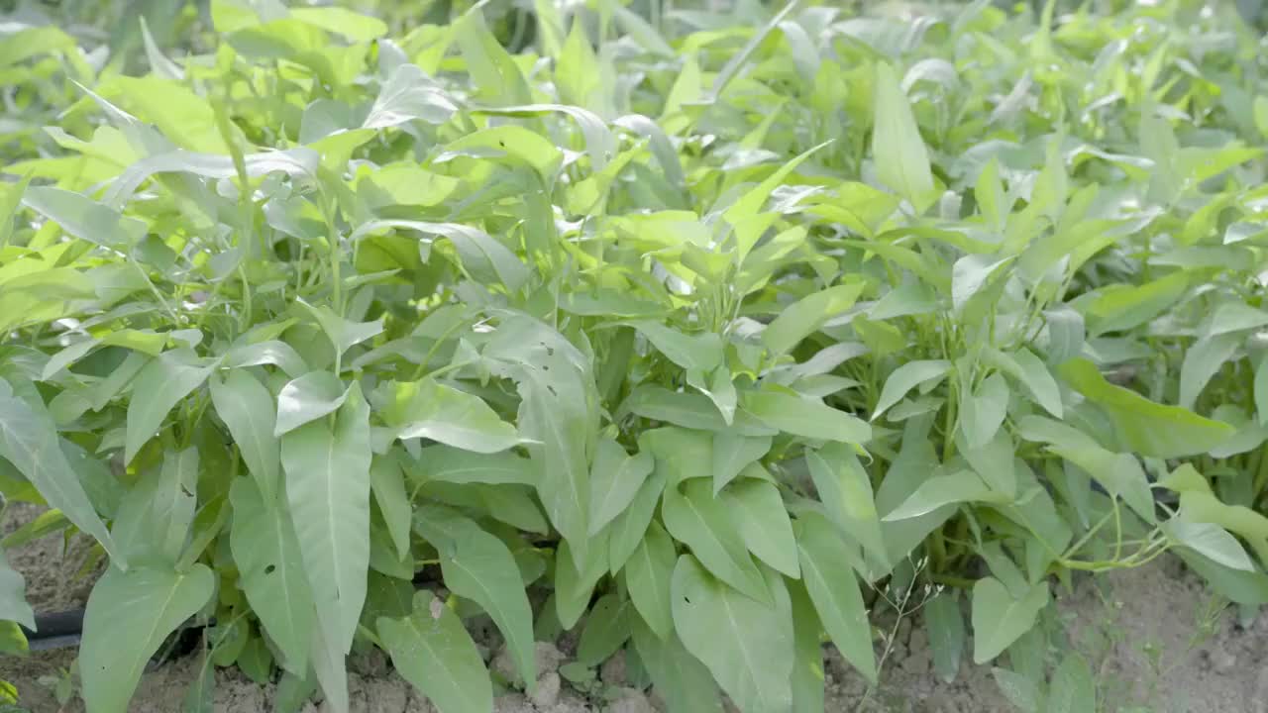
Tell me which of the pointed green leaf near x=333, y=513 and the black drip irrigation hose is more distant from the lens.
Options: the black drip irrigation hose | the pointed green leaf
the black drip irrigation hose
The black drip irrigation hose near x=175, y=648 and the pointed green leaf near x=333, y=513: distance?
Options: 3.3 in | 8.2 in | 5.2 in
8.2 in
